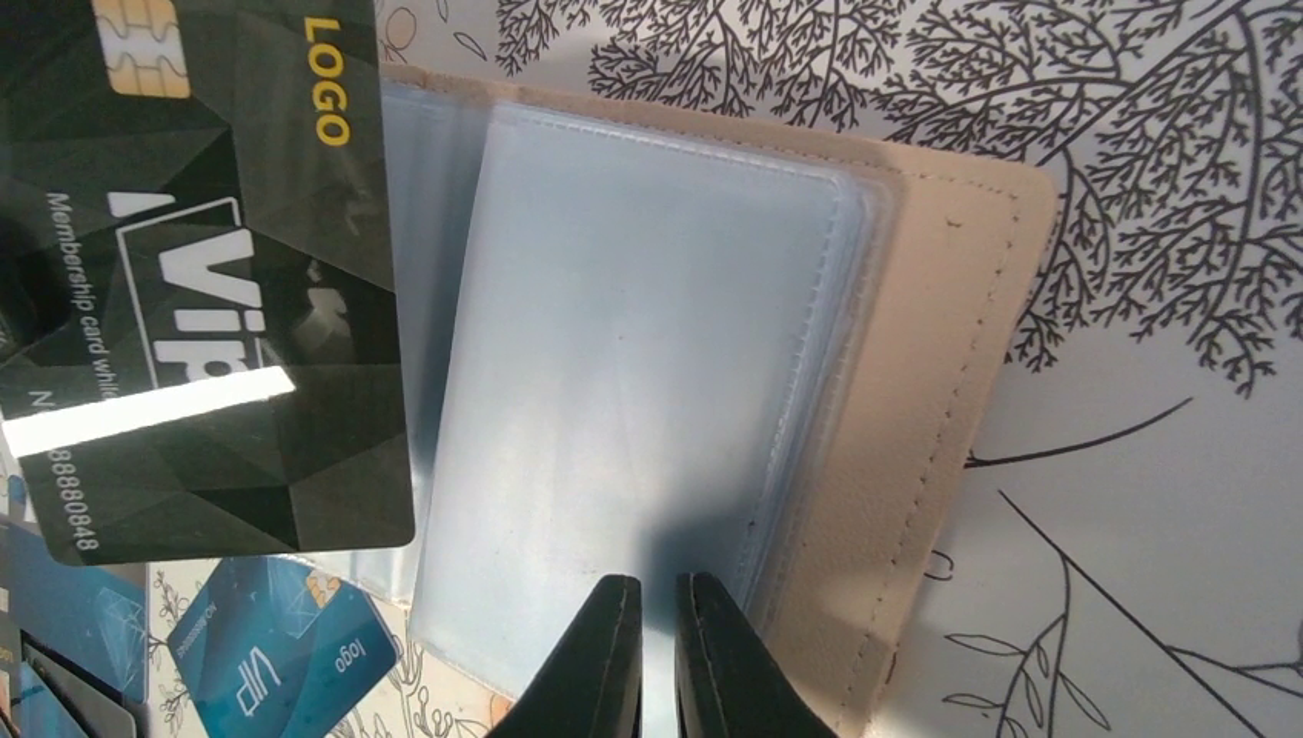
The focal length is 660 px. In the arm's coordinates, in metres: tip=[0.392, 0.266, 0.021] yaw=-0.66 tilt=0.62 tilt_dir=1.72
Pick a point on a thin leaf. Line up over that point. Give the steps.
Thin leaf: pixel (1084, 700)
Spot straight below the gripper: (669, 608)
Error right in the picture ≈ 0.052 m
Error up in the picture ≈ -0.007 m
Picture right, in the arm's axes = (cos(yaw), sin(yaw)) = (cos(-0.66), sin(-0.66)) = (0.790, -0.613)
Picture up, in the arm's axes = (-sin(yaw), cos(yaw)) = (0.613, 0.790)
Move = error right × picture right + error up × picture up = 0.052 × (0.790, -0.613) + (-0.007) × (0.613, 0.790) = (0.037, -0.037) m
Goal = tip + move = (0.392, 0.266) + (0.037, -0.037) = (0.429, 0.229) m
Distance to move = √(0.037² + (-0.037)²) = 0.052 m
Lined up before moving (within 0.02 m)? 0.052 ≥ 0.02, so no
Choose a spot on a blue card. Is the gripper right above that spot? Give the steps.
Blue card: pixel (278, 641)
Spot straight below the gripper: (669, 608)
Error right in the picture ≈ -0.114 m
Error up in the picture ≈ -0.033 m
Picture right, in the arm's axes = (cos(yaw), sin(yaw)) = (cos(-0.66), sin(-0.66)) = (0.790, -0.613)
Picture up, in the arm's axes = (-sin(yaw), cos(yaw)) = (0.613, 0.790)
Move = error right × picture right + error up × picture up = -0.114 × (0.790, -0.613) + (-0.033) × (0.613, 0.790) = (-0.110, 0.044) m
Goal = tip + move = (0.392, 0.266) + (-0.110, 0.044) = (0.282, 0.310) m
Distance to move = √((-0.110)² + 0.044²) = 0.118 m
Lined up (within 0.02 m)? 0.118 ≥ 0.02, so no
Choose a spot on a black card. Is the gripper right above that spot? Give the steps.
Black card: pixel (205, 429)
Spot straight below the gripper: (669, 608)
Error right in the picture ≈ -0.062 m
Error up in the picture ≈ 0.026 m
Picture right, in the arm's axes = (cos(yaw), sin(yaw)) = (cos(-0.66), sin(-0.66)) = (0.790, -0.613)
Picture up, in the arm's axes = (-sin(yaw), cos(yaw)) = (0.613, 0.790)
Move = error right × picture right + error up × picture up = -0.062 × (0.790, -0.613) + 0.026 × (0.613, 0.790) = (-0.033, 0.059) m
Goal = tip + move = (0.392, 0.266) + (-0.033, 0.059) = (0.359, 0.325) m
Distance to move = √((-0.033)² + 0.059²) = 0.068 m
Lined up (within 0.02 m)? 0.068 ≥ 0.02, so no
